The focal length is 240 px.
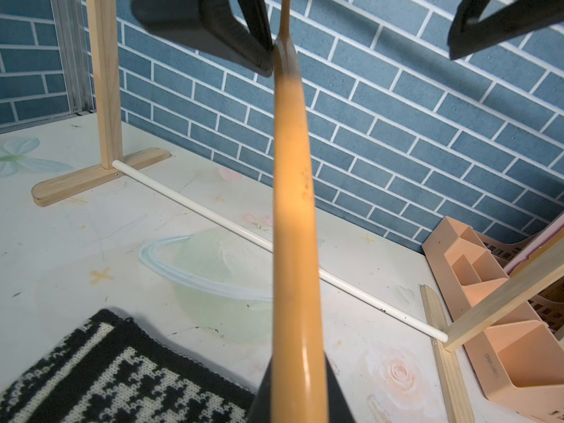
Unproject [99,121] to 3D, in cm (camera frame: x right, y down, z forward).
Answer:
(-27.7, -12.7, 38.1)

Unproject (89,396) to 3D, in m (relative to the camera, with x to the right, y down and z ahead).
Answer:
(-0.152, 0.136, 0.190)

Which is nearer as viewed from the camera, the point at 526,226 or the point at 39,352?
the point at 39,352

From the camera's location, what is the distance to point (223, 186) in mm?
510

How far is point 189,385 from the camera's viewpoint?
8.32 inches

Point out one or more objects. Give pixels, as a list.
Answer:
- hanger (295, 219)

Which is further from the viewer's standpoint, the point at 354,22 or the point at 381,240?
the point at 381,240

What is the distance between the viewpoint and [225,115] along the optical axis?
551 mm

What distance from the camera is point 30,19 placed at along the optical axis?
41.5 cm

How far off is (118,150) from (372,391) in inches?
19.86

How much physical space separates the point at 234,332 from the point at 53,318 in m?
0.17

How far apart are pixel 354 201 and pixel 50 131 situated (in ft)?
2.05

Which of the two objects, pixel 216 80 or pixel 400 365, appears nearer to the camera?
pixel 400 365

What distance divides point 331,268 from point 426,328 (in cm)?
17.1

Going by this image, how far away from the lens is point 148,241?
0.34 meters

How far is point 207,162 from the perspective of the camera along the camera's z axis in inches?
22.17

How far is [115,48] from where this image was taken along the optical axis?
347 millimetres

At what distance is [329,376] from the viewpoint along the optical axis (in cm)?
7.2
